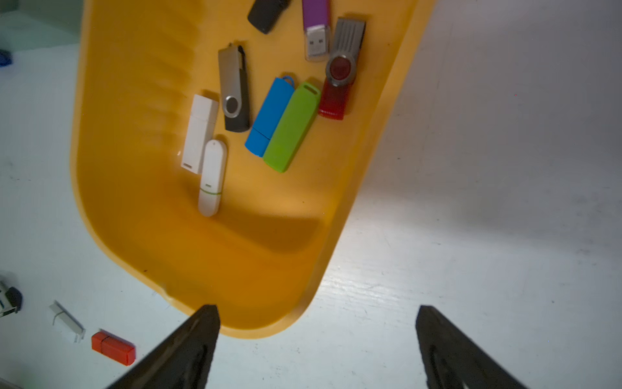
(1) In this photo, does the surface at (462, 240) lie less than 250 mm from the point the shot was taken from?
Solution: Yes.
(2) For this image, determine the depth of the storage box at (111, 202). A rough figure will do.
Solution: 136 mm, roughly.
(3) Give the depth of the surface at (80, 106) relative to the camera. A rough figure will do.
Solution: The depth is 118 mm.
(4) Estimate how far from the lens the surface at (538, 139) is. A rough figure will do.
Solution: Looks like 122 mm.
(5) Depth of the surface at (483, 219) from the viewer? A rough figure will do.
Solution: Depth: 134 mm.
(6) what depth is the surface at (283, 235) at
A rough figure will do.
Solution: 166 mm, roughly.
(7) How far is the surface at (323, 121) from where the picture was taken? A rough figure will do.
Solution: Its depth is about 148 mm.
